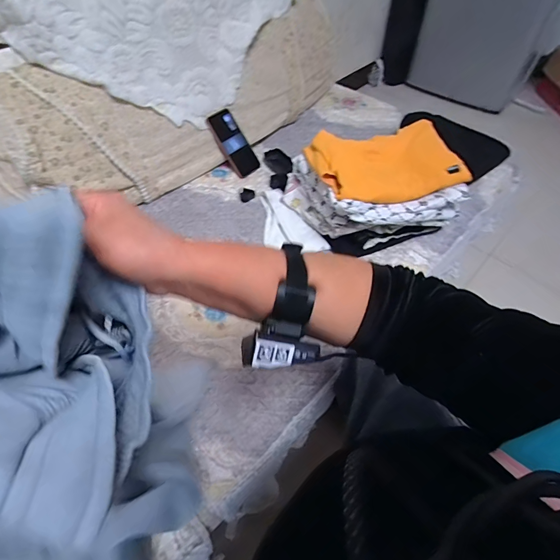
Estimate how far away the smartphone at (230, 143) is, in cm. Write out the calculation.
Edge pixels: (214, 113), (250, 174)
Physical size parallel to the image plane ≈ 17.2 cm
Apparent size = sqrt((250 - 214)^2 + (174 - 113)^2) = 71 px
Focal length ≈ 350 px
Depth = focal length * physical size / apparent size = 350 * 17.2 / 71 = 84.8 cm
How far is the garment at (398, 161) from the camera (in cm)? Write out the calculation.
Edge pixels: (315, 172), (457, 156)
Physical size parallel to the image plane ≈ 27.9 cm
Apparent size = sqrt((457 - 315)^2 + (172 - 156)^2) = 143 px
Depth = focal length * physical size / apparent size = 350 * 27.9 / 143 = 68.3 cm
